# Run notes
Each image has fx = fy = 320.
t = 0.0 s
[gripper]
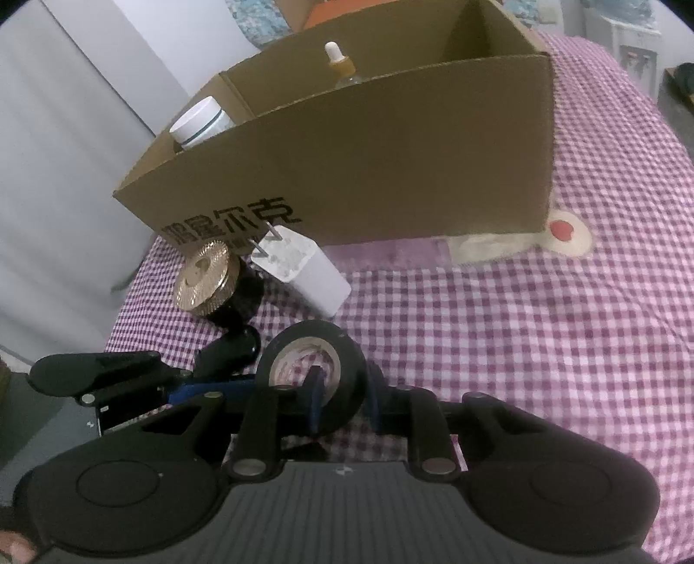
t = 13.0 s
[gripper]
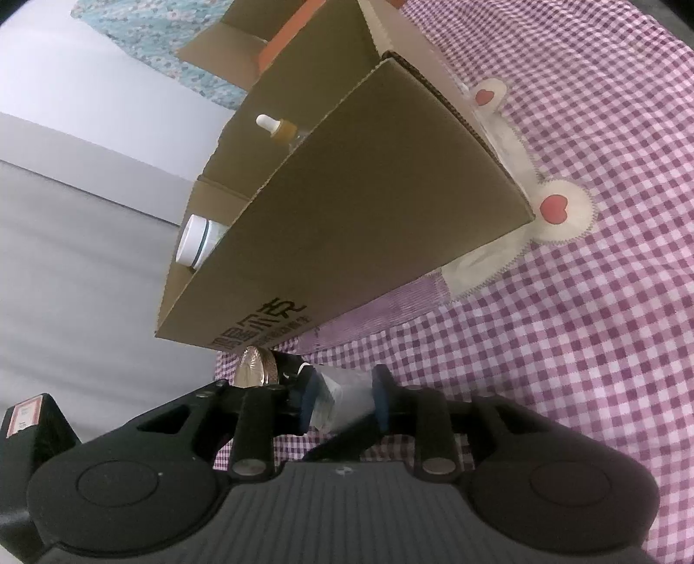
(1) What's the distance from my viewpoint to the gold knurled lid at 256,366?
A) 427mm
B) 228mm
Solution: B
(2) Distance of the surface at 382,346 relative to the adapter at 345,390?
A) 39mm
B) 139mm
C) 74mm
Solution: C
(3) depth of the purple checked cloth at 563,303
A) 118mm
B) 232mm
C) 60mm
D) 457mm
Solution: A
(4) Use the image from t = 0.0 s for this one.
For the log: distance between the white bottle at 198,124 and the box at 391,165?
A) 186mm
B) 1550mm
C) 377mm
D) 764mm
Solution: A
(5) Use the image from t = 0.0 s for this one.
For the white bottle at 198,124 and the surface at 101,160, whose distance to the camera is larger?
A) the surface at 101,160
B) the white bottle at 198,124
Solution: A
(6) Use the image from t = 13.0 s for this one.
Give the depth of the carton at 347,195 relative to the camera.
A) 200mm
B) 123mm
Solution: B
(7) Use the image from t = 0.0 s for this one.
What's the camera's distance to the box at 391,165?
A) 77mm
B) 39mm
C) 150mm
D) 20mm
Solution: C
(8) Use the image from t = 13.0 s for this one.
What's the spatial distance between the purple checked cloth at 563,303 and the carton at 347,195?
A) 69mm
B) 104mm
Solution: B
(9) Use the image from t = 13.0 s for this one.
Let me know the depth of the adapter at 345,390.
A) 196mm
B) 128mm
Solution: B
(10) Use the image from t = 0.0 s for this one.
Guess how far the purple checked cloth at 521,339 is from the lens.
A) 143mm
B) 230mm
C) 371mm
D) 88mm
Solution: A
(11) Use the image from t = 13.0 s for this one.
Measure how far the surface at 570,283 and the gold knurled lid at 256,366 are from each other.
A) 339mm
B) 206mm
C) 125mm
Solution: B
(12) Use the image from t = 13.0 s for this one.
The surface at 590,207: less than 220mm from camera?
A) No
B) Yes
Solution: B
